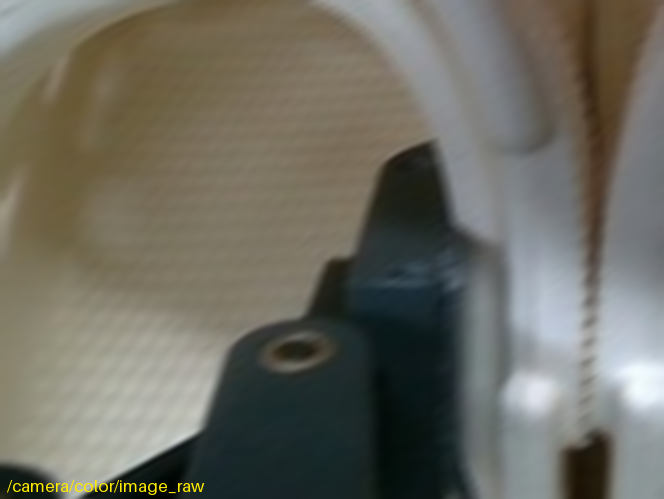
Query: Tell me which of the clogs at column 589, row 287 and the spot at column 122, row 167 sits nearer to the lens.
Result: The clogs at column 589, row 287.
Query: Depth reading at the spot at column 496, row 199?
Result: About 8.2 centimeters.
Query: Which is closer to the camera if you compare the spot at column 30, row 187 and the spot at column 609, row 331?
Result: The spot at column 609, row 331.
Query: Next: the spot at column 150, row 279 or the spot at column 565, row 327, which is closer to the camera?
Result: The spot at column 565, row 327.
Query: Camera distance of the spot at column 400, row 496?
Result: About 8.2 centimeters.
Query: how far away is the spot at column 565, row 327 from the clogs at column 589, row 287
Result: About 0.5 centimeters.
